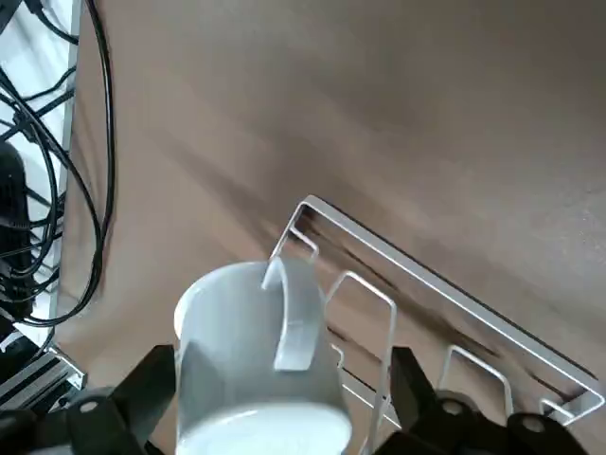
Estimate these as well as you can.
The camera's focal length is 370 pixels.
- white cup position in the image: (261, 364)
